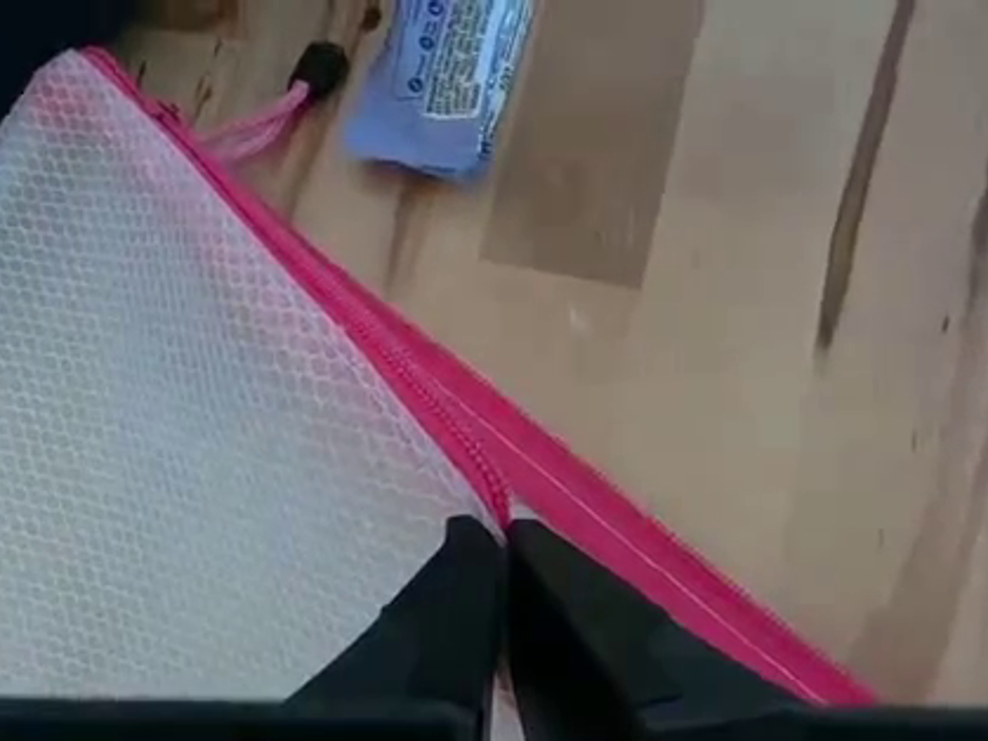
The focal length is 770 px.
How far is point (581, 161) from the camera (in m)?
0.23
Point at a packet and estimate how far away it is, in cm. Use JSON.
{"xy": [423, 126], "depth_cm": 22.6}
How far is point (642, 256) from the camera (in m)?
0.22
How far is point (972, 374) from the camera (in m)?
0.20
